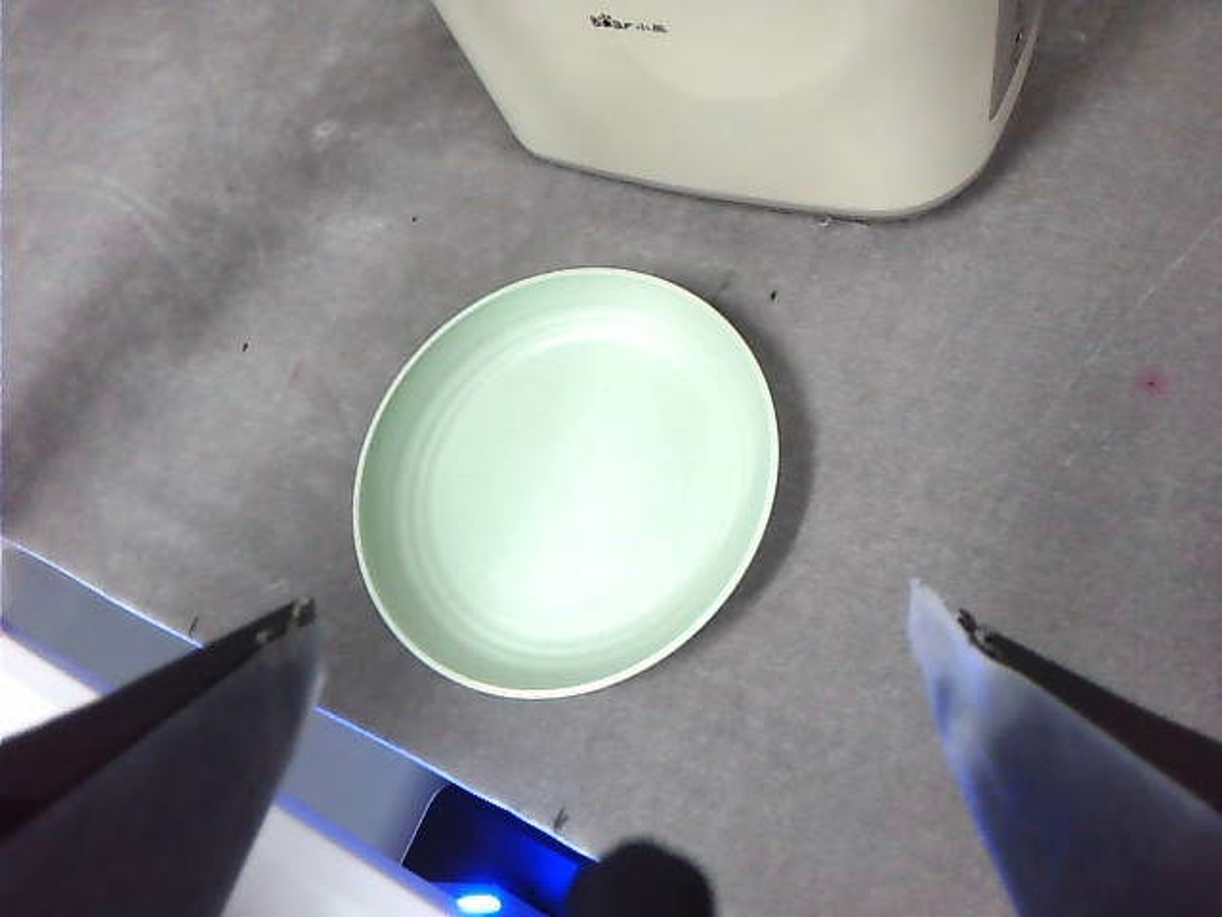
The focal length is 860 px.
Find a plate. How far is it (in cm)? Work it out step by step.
Location: (564, 476)
Edges: (566, 270), (566, 696)
Size in the image = 696 − 270 = 426 px
True size ≈ 19.4 cm
Distance = focal length × true size / size in the image = 860 × 19.4 / 426 = 39.2 cm
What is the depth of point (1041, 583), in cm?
32.4
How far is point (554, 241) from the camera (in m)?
0.447
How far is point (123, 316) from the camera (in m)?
0.523
